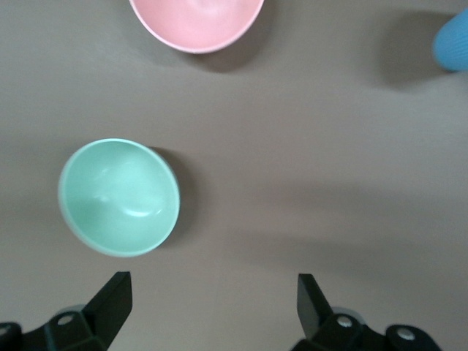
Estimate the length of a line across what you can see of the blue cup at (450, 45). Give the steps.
Actual size: about 4.9 cm
Edge pixels: (450, 20), (450, 70)
Size in the image = 70 - 20 = 50 px
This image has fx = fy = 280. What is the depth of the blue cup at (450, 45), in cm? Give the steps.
Depth = focal length * actual size / size in the image = 280 * 4.9 / 50 = 27.4 cm
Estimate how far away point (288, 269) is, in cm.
37.2
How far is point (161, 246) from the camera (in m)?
0.380
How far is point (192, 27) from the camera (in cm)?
31.1
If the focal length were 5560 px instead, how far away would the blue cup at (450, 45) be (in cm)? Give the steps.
Depth = focal length * actual size / size in the image = 5560 * 4.9 / 50 = 544.9 cm
